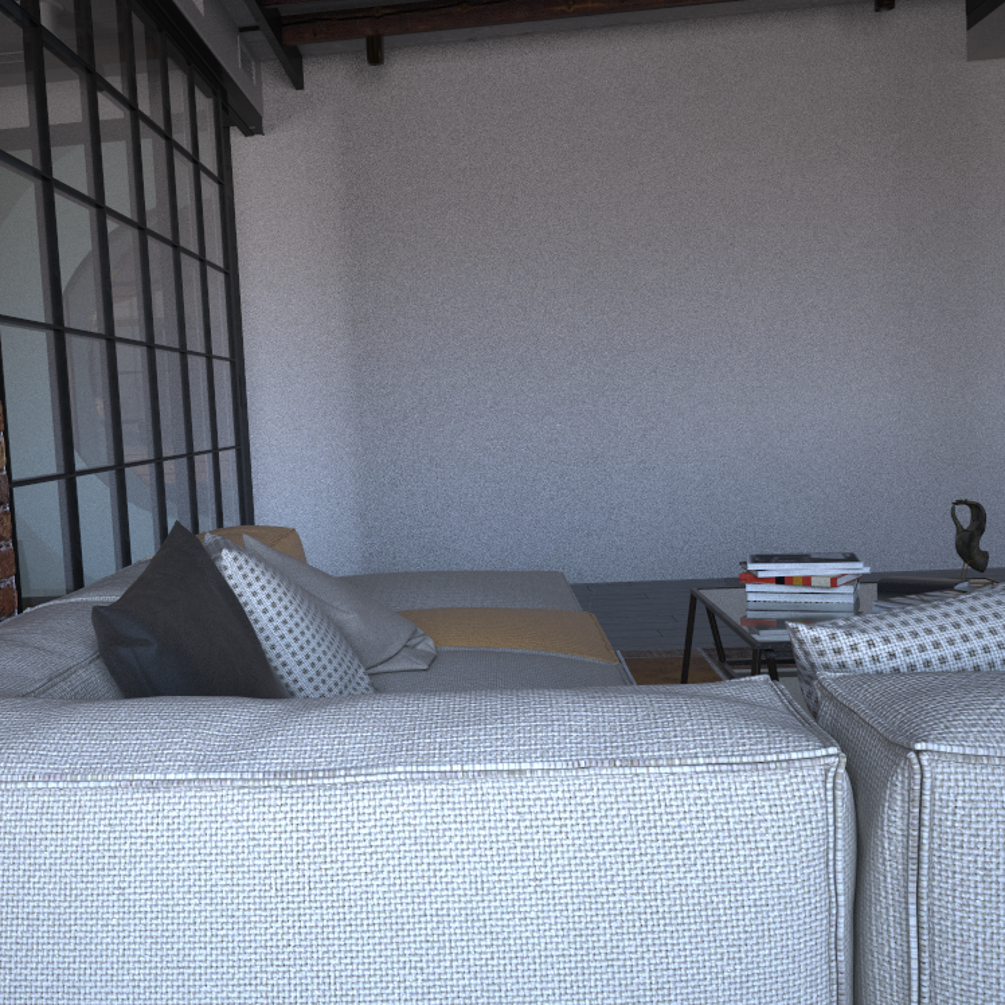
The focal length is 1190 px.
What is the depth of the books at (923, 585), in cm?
298.6
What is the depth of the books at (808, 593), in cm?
301.1
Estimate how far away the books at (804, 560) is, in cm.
300.0
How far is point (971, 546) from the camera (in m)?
2.97
